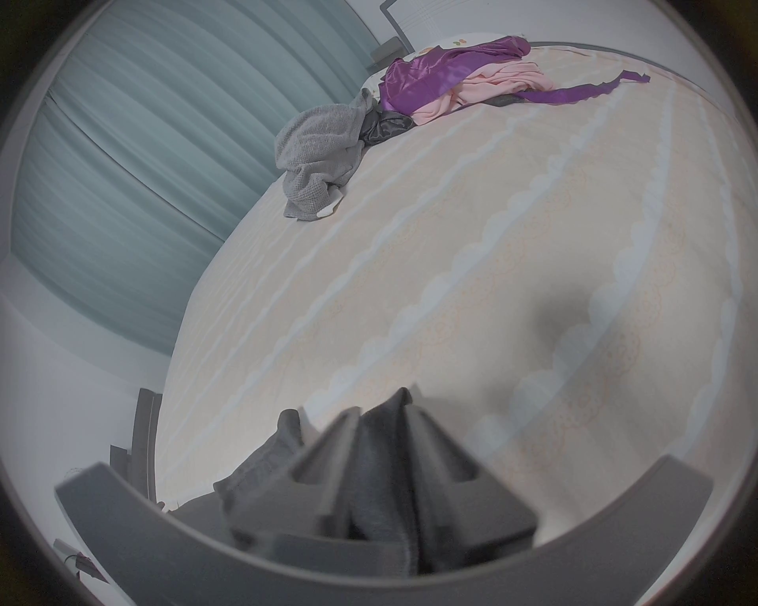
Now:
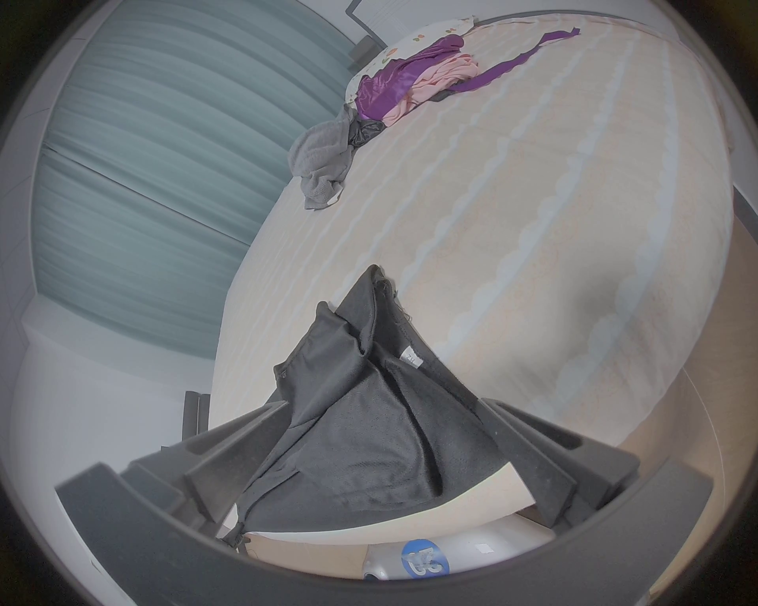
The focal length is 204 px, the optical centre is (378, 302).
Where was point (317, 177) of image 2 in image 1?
[308, 174]
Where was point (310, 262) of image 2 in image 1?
[278, 307]
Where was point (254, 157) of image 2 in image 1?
[246, 145]
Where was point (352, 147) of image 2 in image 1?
[363, 143]
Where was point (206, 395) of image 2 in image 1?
[161, 396]
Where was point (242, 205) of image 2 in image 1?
[225, 195]
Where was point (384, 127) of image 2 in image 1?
[413, 125]
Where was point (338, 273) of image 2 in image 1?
[322, 358]
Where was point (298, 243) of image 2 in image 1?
[268, 263]
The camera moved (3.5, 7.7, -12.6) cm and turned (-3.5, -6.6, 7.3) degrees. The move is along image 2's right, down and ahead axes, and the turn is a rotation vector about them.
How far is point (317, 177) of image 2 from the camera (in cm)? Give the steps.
Same point in image 1: (308, 174)
Lens distortion: too large to triangulate
Depth ~ 35.9 cm
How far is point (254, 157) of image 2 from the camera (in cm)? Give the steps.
Same point in image 1: (246, 145)
Lens distortion: too large to triangulate
Depth ~ 102.3 cm
